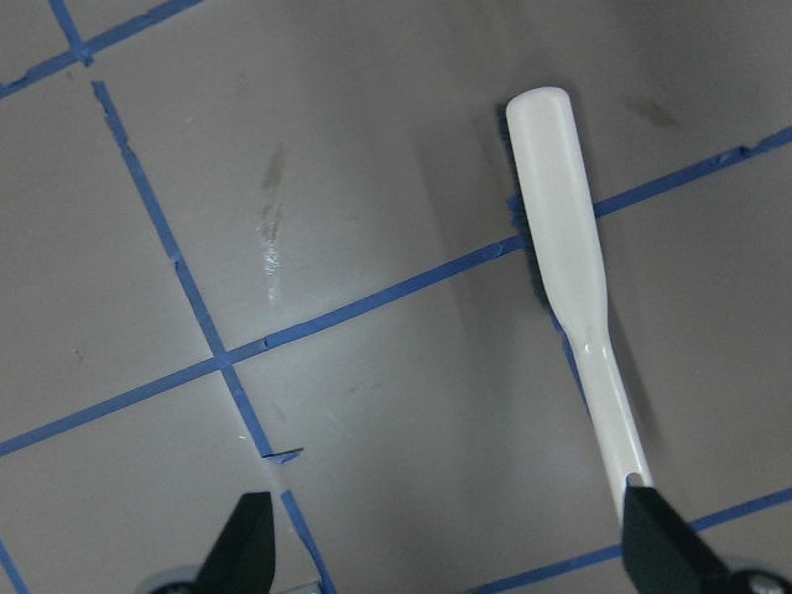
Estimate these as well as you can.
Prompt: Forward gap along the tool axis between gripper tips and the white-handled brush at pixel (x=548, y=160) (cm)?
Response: approximately 19.8 centimeters

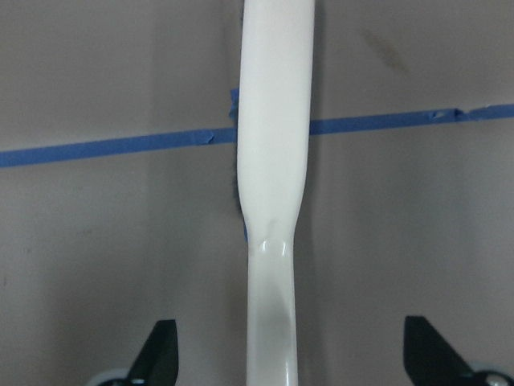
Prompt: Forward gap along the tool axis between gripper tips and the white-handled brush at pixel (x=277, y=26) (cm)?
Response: approximately 5.5 centimeters

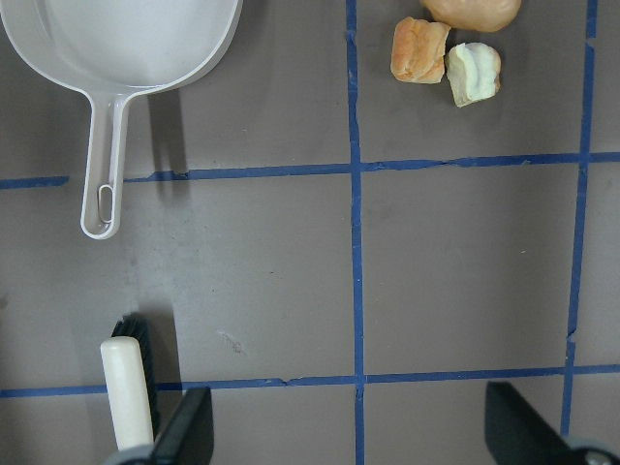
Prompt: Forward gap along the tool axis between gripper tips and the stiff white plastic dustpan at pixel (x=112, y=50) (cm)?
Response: approximately 31.6 centimeters

